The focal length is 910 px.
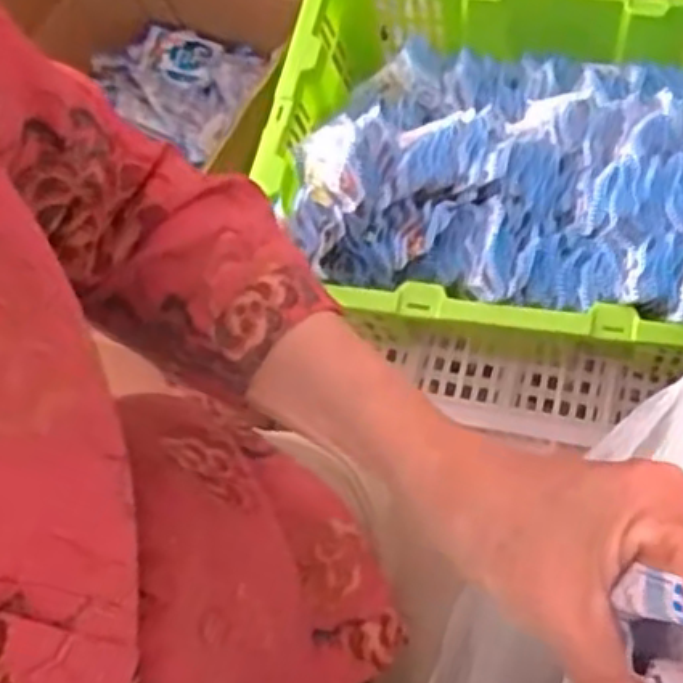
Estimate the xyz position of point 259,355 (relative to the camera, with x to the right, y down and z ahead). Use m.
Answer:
(-0.029, 0.005, 0.366)

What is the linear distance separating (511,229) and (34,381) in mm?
509

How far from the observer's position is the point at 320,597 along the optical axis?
530 millimetres

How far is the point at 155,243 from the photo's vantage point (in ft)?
1.242

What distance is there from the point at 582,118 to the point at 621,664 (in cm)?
61.6

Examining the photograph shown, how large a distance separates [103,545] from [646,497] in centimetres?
17.1

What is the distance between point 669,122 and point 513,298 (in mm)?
223

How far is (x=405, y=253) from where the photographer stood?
0.735 meters

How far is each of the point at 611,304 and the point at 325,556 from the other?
307 mm

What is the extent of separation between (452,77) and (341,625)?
1.847 feet

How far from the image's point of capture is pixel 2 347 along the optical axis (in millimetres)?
288

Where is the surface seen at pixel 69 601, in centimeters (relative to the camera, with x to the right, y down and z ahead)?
(-7.9, 7.9, 30.0)

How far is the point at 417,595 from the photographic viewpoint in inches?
22.97

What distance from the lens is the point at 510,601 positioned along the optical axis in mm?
285

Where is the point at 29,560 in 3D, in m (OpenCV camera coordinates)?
(-0.088, 0.064, 0.294)

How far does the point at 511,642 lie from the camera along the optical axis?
0.404 m

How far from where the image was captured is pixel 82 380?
0.992 ft

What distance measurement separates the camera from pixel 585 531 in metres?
0.277
